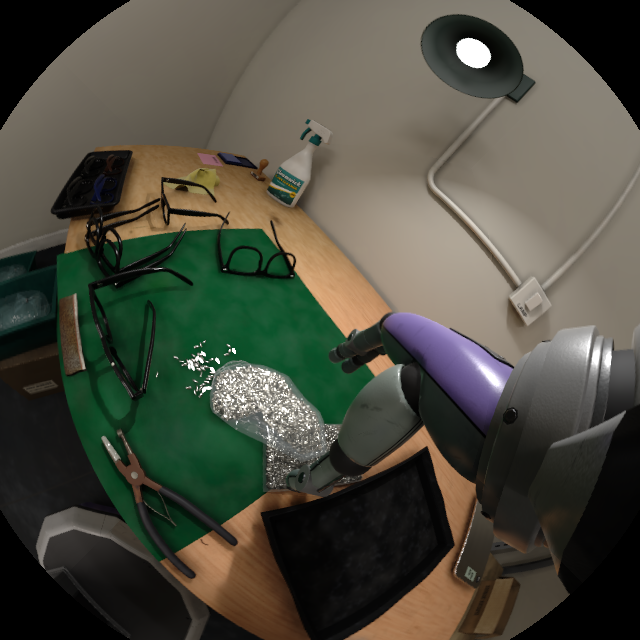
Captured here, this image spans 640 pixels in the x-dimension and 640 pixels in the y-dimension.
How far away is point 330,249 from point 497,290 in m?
0.441

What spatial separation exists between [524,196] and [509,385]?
1.828 ft

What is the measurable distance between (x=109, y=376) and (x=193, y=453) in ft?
0.396

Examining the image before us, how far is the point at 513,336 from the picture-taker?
1.291 feet

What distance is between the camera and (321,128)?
44.9 centimetres

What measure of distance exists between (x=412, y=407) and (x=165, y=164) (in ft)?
2.518

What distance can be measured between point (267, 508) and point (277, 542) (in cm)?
4.1

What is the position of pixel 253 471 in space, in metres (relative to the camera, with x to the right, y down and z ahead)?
(-0.070, 0.159, 0.191)

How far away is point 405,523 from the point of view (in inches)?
8.73

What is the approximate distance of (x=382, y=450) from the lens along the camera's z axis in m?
0.076

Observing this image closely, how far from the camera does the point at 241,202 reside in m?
0.497

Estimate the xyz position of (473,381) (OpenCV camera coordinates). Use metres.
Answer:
(0.044, 0.018, 0.052)

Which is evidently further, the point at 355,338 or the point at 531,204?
the point at 531,204

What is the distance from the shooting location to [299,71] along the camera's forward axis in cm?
49.1

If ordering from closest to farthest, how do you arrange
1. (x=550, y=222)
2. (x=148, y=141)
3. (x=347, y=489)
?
(x=347, y=489) → (x=550, y=222) → (x=148, y=141)

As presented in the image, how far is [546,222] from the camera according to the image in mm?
275

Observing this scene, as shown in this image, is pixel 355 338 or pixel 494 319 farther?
pixel 494 319

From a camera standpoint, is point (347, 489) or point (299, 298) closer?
point (347, 489)

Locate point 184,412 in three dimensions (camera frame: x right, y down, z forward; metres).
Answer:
(-0.140, 0.096, 0.189)

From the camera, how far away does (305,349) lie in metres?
0.333

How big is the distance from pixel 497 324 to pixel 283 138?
922 millimetres

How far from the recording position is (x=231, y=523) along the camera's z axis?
143mm

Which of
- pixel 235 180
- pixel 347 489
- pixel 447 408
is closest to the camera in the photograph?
pixel 447 408
